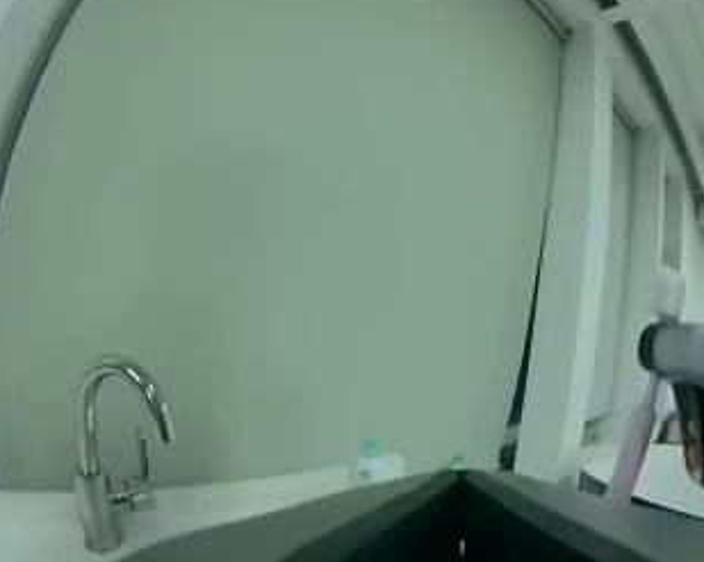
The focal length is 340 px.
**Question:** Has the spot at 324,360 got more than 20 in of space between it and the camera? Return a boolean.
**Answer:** True

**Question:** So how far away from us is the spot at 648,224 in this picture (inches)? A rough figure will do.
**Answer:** 63 in

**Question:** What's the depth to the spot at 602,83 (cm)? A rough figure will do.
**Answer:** 116 cm

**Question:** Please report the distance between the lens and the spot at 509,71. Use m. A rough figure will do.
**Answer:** 1.09 m

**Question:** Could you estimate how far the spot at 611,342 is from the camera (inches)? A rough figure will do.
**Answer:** 63 in

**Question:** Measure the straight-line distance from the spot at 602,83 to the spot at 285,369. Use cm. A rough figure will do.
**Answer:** 169 cm

